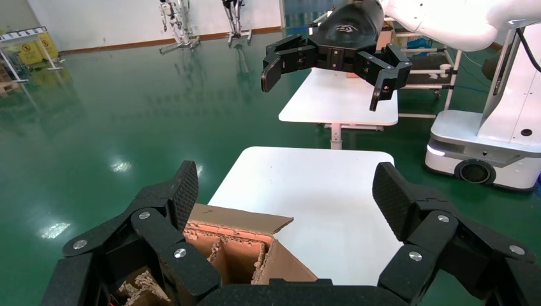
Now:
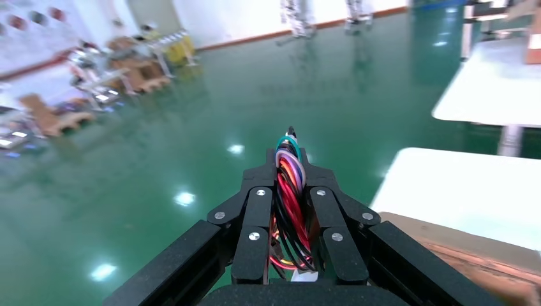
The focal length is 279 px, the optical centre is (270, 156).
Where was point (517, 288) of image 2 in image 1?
[253, 249]
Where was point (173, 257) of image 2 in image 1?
on the gripper
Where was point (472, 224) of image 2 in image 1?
[288, 208]
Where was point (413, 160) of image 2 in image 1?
[252, 158]
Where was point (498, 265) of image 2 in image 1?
[241, 232]
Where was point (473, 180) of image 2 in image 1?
[296, 170]
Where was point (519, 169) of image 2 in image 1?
[329, 158]
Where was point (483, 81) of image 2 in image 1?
[321, 89]
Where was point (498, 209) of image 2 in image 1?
[309, 192]
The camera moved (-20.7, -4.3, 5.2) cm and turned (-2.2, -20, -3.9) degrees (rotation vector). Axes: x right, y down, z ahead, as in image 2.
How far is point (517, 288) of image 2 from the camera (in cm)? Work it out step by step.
Match in image 1: (253, 249)
Lens distortion: small
Corrected for the turn = (253, 249) rotated by (2.2, 20, 3.9) degrees = (346, 242)
Parallax in x = 346 − 517 = -171 px
Pixels from centre = 346 − 270 = 76 px
Depth = (focal length × move right − pixels from centre × move ahead) ÷ parallax = (279 × (-20.7) − 76 × 5.2) ÷ (-171) = (-5775.3 − 395.2) ÷ (-171) = -6170.5 ÷ (-171) = 36.1 cm
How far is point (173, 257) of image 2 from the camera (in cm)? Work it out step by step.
Match in image 1: it moves with the camera, so can't triangulate
Estimated depth ≈ 8.7 cm
